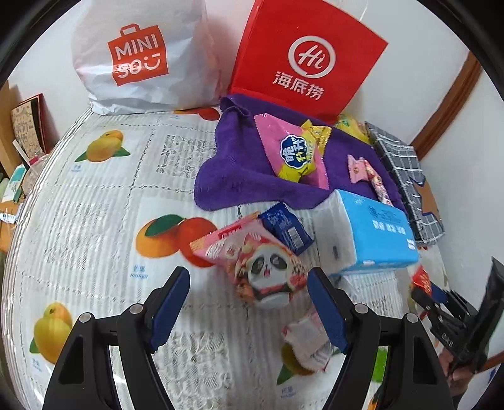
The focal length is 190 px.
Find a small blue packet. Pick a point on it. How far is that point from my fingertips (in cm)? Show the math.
Where the fingertips would meet: at (248, 269), depth: about 13.1 cm
Small blue packet: at (285, 227), depth: about 19.3 cm
Forward = object depth - fingertip depth = 19.3 - 13.1 = 6.2 cm
Right of the fingertips: about 3.8 cm
Down from the fingertips: about -2.6 cm
Straight-line distance = sqrt(forward^2 + right^2 + down^2) = sqrt(6.2^2 + 3.8^2 + (-2.6)^2) = 7.7 cm
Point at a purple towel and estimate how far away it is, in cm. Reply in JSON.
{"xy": [246, 180], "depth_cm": 19.3}
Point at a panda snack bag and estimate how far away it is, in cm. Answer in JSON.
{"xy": [265, 268], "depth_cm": 13.9}
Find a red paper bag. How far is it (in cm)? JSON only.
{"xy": [309, 60], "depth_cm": 23.3}
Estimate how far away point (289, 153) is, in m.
0.208
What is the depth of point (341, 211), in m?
0.186
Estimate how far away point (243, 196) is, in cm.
20.5
